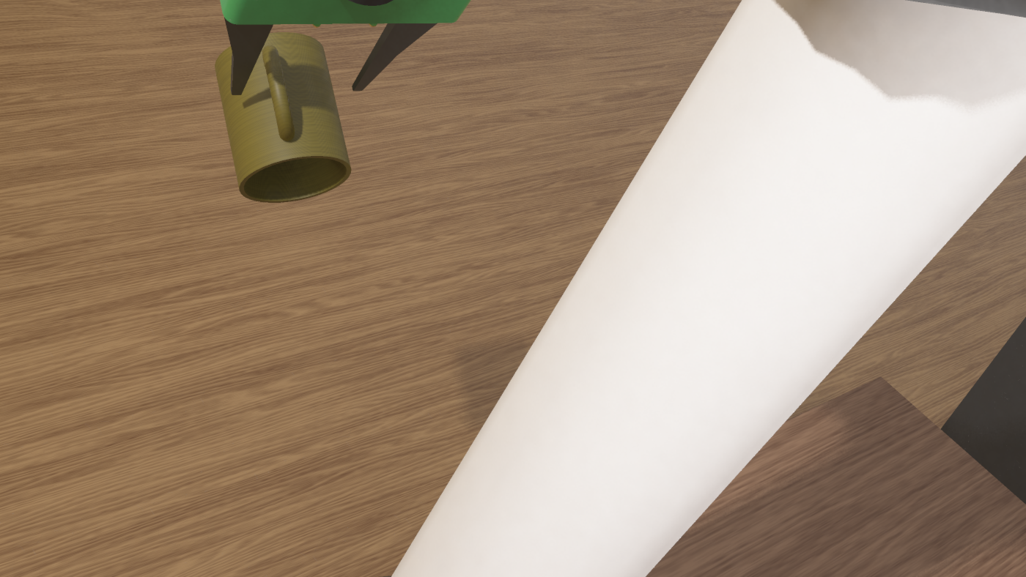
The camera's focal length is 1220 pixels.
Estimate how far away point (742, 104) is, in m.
0.300
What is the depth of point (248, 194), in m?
0.815
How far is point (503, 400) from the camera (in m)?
0.429
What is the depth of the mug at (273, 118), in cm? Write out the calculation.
True size ≈ 7.2 cm
Edge pixels: (227, 129), (335, 105)
Apparent size = √((335 - 227)² + (129 - 105)²) = 111 px
Depth = focal length × true size / apparent size = 1220 × 7.2 / 111 = 79.1 cm
